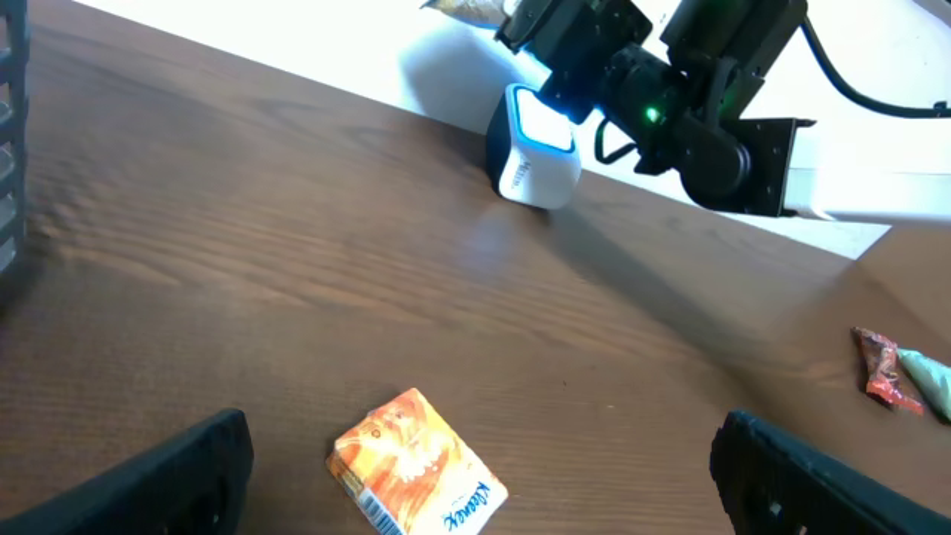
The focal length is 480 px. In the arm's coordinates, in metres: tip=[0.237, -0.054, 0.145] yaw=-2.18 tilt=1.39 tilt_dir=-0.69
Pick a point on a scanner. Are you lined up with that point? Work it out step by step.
Scanner: pixel (532, 146)
Spot straight below the gripper: below the image
Error right in the image ≈ 0.092 m
Error up in the image ≈ 0.399 m
Image right, in the arm's axes = (cos(yaw), sin(yaw)) = (cos(-2.18), sin(-2.18)) = (-0.572, -0.820)
Image up, in the arm's axes = (-sin(yaw), cos(yaw)) = (0.820, -0.572)
Move = error right × image right + error up × image up = 0.092 × (-0.572, -0.820) + 0.399 × (0.820, -0.572) = (0.275, -0.304) m
Target = tip + move = (0.237, -0.054) + (0.275, -0.304) = (0.512, -0.358) m
Length of the move = √(0.275² + (-0.304)²) = 0.410 m
Lined up (within 0.02 m)? 0.410 ≥ 0.02, so no
